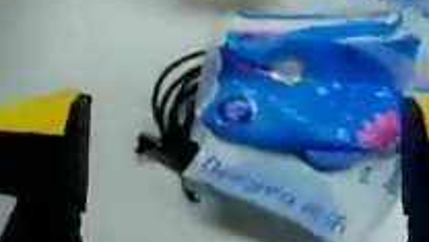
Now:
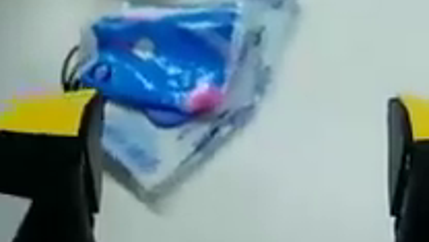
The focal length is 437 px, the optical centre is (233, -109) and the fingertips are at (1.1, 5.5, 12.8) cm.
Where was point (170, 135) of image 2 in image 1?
[344, 179]
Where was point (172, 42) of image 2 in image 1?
[328, 62]
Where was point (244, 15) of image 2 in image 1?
[400, 26]
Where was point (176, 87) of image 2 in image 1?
[341, 119]
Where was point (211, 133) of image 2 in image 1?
[396, 171]
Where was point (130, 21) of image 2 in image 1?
[267, 37]
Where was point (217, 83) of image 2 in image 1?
[395, 110]
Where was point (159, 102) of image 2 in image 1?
[323, 140]
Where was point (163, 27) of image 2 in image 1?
[317, 44]
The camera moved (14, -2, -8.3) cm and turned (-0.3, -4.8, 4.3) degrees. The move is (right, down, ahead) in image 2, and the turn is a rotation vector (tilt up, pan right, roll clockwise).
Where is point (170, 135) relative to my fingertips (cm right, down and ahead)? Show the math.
Match in image 1: (344, 179)
Lens distortion: too large to triangulate
Estimated depth ~ 28.3 cm
Right of the camera ~ -4.7 cm
Down from the camera ~ 17.9 cm
Offset = (right, down, depth) - fingertips = (-4.7, 17.9, 28.3) - (1.1, 5.5, 12.8) = (-5.8, 12.4, 15.5) cm
Between the fingers? no
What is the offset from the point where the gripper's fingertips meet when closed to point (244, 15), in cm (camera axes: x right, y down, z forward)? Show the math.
Match in image 1: (400, 26)
Lens distortion: large, but it has little effect on this depth
Without the rotation = (400, 26) rotated by (0.3, 4.8, -4.3) degrees = (453, 14)
Parallax in x = 453 - 244 = 209 px
Pixels from centre = 453 - 233 = 220 px
Depth = (focal length * move right - pixels from centre * move ahead) / parallax = (437 * 14 - 220 * (-8.3)) / 209 = (6118 - (-1826)) / 209 = 7944 / 209 = 38.0 cm
Right of the camera ~ 0.9 cm
Down from the camera ~ 11.1 cm
Offset = (right, down, depth) - fingertips = (0.9, 11.1, 38.0) - (1.1, 5.5, 12.8) = (-0.2, 5.6, 25.2) cm
Between the fingers? no
